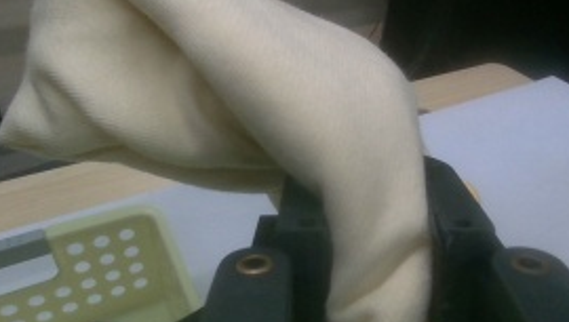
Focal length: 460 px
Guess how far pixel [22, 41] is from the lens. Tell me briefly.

Estimated at 1.270 metres.

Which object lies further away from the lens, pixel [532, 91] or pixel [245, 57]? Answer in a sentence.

That's pixel [532, 91].

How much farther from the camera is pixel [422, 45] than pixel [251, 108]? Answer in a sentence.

Pixel [422, 45] sits 1.513 metres further back.

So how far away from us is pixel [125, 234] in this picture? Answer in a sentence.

Pixel [125, 234] sits about 0.298 metres away.

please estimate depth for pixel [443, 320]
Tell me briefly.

Around 0.079 metres.

